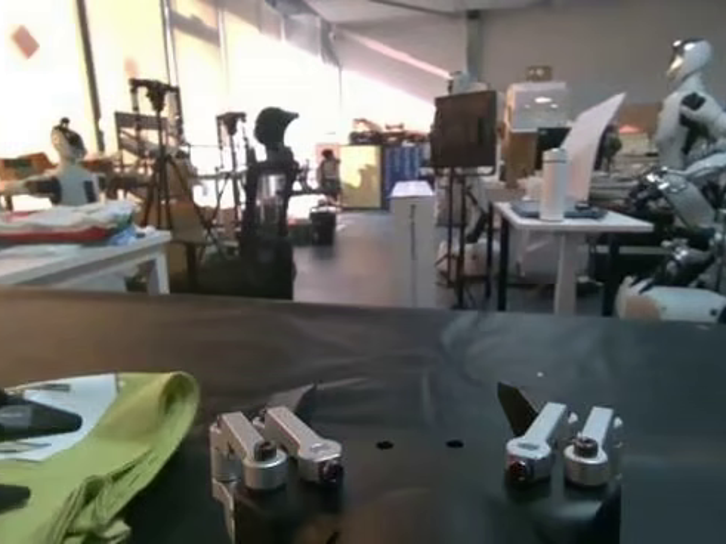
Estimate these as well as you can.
What's the camera's distance to the shirt at pixel (119, 445)? (in m) Reply in plain English.
Answer:
The z-distance from the camera to the shirt at pixel (119, 445) is 0.32 meters.
Based on this photo, what's the distance between pixel (707, 426) and the shirt at pixel (119, 445)? (in m) Reply in plain English.
Answer:
Between pixel (707, 426) and the shirt at pixel (119, 445), the distance is 0.43 meters.
Does the gap between the lens and pixel (707, 426) exceed 0.5 meters?
Answer:
No.
How far back from the lens is pixel (720, 36)? (in m) Reply in plain English.
Answer:
The estimated depth of pixel (720, 36) from the camera is 6.50 meters.
Farther one, pixel (55, 444) or pixel (578, 179)? Reply in plain English.
Answer:
Between pixel (55, 444) and pixel (578, 179), the more distant from the lens is pixel (578, 179).
Distance from camera to pixel (630, 257): does it exceed 7 meters?
Answer:
No.
Using depth, how far is pixel (55, 444) from pixel (598, 79)? (in m) Reply in plain English.
Answer:
distance from pixel (55, 444) to pixel (598, 79) is roughly 7.94 meters
